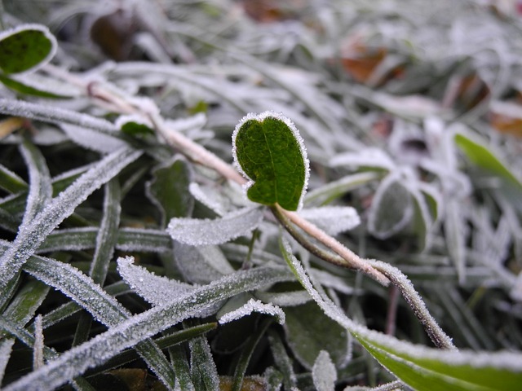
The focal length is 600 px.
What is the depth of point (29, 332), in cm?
10.4
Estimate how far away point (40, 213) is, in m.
0.115
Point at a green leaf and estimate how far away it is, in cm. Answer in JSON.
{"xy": [272, 160], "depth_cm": 10.9}
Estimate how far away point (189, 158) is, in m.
0.133
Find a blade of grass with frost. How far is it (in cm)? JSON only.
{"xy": [95, 305], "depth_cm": 10.6}
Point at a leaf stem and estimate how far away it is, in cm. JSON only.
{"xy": [327, 242], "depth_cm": 11.7}
